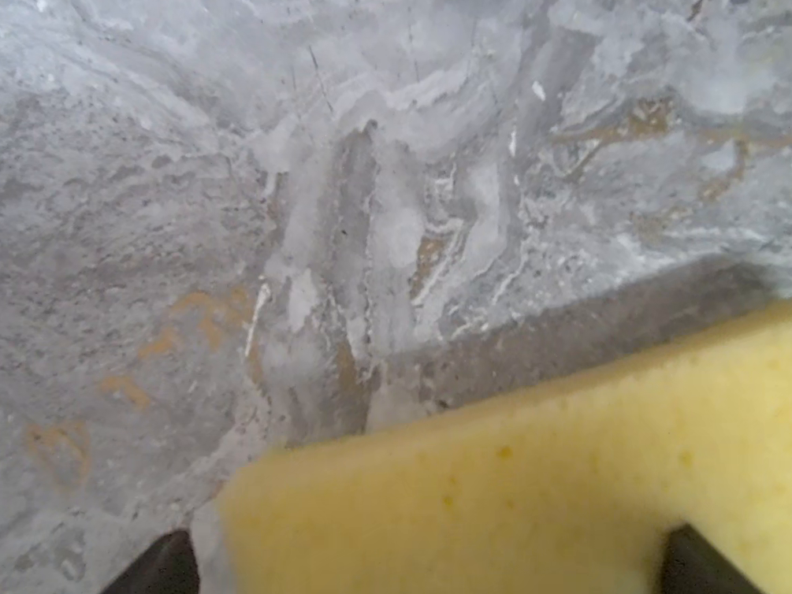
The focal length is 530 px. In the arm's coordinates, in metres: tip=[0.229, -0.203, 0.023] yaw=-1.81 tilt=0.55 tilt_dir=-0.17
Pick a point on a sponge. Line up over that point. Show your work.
Sponge: pixel (445, 553)
Going straight down, the gripper lands at: (424, 551)
Offset right in the image ~ 0.003 m
Offset up in the image ~ 0.003 m
Image right, in the arm's axes = (cos(yaw), sin(yaw)) = (cos(-1.81), sin(-1.81)) = (-0.237, -0.972)
Image up, in the arm's axes = (-sin(yaw), cos(yaw)) = (0.972, -0.237)
Move = offset right * image right + offset up * image up = 0.003 * (-0.237, -0.972) + 0.003 * (0.972, -0.237) = (0.002, -0.004) m
New position = tip + move = (0.229, -0.203) + (0.002, -0.004) = (0.231, -0.207) m
Length of the move = sqrt(0.002**2 + (-0.004)**2) = 0.004 m
Already lined up (within 0.02 m)? 0.004 < 0.02, so yes
